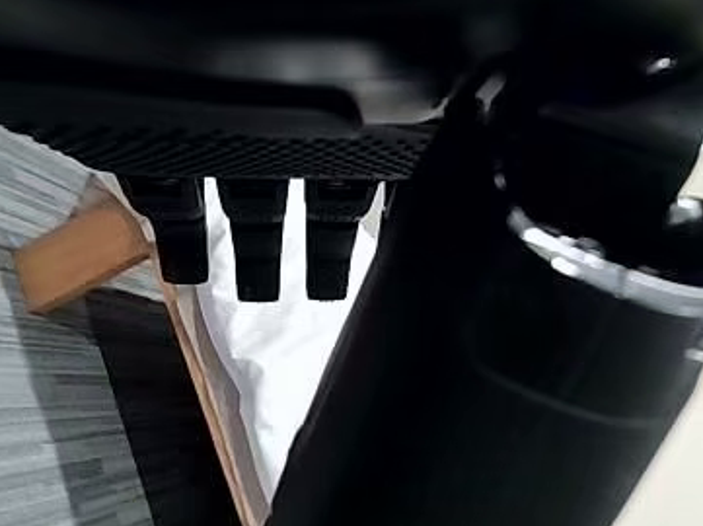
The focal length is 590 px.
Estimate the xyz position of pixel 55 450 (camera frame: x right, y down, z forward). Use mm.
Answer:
(-543, 345, 1027)

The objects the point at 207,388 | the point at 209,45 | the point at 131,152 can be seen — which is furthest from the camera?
the point at 207,388

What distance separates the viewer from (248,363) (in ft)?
3.27

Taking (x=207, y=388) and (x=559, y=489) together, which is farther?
(x=207, y=388)

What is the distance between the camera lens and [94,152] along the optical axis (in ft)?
0.28

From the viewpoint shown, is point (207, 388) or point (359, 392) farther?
point (207, 388)

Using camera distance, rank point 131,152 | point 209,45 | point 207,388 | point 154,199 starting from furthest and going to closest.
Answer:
point 207,388 > point 154,199 > point 131,152 > point 209,45

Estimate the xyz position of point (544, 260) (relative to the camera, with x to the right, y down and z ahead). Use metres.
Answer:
(0.018, 0.000, 0.059)

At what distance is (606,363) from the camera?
0.195 ft

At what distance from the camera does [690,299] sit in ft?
0.19

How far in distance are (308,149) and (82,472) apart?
3.850 feet

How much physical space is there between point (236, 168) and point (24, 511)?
105.0 cm

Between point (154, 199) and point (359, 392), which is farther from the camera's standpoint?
point (154, 199)

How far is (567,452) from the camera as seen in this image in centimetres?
6.2

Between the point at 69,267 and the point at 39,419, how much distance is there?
12.12 inches

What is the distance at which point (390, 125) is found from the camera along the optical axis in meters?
0.07

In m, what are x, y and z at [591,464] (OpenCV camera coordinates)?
(0.025, 0.021, 0.063)

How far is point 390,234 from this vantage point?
0.07 m

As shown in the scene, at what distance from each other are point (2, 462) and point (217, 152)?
1050mm

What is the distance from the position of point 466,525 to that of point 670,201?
1.57 inches

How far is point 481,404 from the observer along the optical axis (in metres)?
0.06

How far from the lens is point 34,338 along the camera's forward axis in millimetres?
1106

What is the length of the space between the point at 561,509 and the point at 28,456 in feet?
3.64
